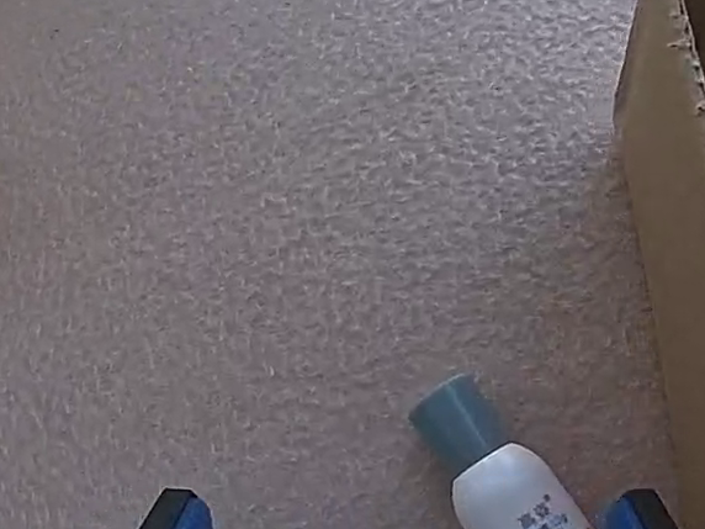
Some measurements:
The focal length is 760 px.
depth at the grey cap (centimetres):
14.6
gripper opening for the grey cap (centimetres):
1.4
